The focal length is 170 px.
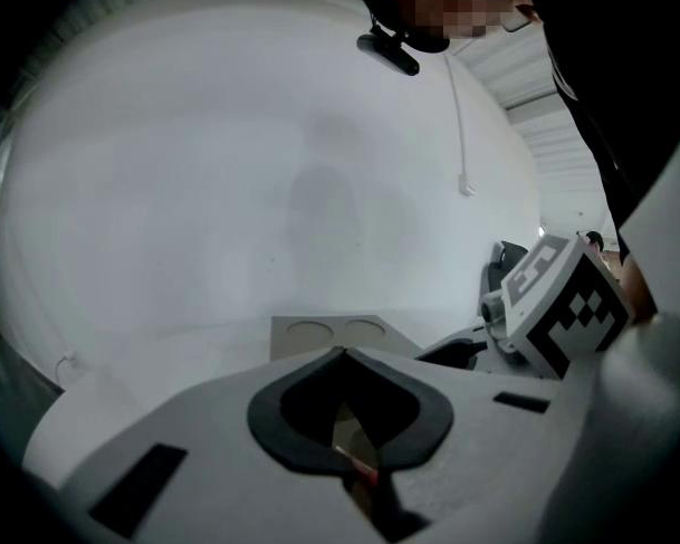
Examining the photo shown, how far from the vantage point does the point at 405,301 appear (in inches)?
24.24

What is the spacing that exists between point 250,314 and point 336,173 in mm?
477

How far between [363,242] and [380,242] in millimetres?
61

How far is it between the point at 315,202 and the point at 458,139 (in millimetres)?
806

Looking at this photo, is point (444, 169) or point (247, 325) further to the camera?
point (444, 169)

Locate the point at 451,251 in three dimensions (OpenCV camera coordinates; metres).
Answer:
(0.499, -0.088, 0.664)

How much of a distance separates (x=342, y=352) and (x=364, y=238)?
45.2cm

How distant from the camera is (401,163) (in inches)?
20.04

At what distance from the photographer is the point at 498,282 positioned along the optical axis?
73.9cm

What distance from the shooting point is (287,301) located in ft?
1.545

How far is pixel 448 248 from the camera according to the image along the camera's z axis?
0.653 m

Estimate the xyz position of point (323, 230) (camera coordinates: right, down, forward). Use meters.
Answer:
(-0.048, -0.118, 0.469)

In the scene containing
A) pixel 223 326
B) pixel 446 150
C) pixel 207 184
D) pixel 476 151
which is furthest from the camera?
pixel 476 151

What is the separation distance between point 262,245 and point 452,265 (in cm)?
76.9

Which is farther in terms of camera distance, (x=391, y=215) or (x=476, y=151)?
(x=476, y=151)

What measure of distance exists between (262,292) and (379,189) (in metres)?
0.473

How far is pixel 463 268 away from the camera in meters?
0.718

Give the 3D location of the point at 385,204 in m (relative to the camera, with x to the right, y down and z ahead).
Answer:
(0.150, -0.221, 0.518)

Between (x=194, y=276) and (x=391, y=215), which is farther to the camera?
(x=391, y=215)

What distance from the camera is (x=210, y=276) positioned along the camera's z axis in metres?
0.390

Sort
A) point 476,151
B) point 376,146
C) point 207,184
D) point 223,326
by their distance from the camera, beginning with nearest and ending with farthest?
point 207,184
point 223,326
point 376,146
point 476,151

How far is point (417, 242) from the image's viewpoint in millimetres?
588

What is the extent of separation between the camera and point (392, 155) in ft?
1.618
